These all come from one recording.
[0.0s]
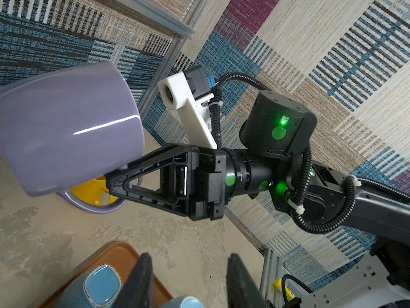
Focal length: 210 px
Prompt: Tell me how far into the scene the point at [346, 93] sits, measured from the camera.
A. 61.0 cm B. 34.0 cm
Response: A. 61.0 cm

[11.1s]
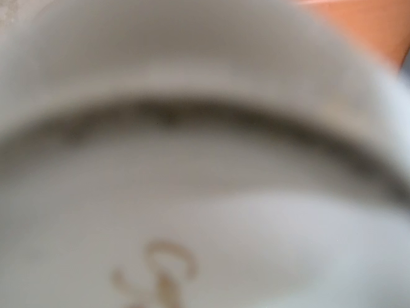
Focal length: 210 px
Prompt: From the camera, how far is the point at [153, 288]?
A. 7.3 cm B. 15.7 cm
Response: A. 7.3 cm

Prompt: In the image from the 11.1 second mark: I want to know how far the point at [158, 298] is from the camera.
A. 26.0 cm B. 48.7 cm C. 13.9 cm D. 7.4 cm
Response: D. 7.4 cm

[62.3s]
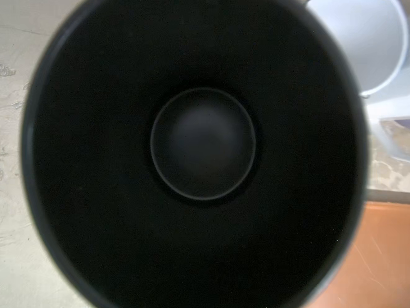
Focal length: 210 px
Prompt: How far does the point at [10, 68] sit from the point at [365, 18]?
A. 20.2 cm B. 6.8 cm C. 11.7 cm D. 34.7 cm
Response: D. 34.7 cm

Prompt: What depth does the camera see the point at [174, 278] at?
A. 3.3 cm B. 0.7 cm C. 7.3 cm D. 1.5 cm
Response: C. 7.3 cm

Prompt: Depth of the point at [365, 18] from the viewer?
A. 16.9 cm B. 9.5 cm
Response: A. 16.9 cm

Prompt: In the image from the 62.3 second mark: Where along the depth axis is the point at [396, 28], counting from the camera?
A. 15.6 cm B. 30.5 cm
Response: A. 15.6 cm

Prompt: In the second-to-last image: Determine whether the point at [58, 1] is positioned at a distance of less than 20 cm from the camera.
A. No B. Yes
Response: B. Yes

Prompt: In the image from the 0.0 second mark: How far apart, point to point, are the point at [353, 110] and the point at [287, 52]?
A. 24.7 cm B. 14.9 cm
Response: A. 24.7 cm

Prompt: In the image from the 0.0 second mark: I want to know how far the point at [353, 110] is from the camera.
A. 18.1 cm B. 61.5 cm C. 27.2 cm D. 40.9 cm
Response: B. 61.5 cm

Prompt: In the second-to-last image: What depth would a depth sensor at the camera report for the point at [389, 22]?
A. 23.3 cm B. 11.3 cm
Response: B. 11.3 cm

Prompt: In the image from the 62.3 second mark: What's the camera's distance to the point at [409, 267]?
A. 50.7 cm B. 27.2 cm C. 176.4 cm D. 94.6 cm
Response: B. 27.2 cm

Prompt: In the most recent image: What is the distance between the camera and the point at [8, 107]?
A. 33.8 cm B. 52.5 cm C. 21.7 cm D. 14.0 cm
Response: C. 21.7 cm

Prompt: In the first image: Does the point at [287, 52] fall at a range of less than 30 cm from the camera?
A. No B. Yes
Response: A. No

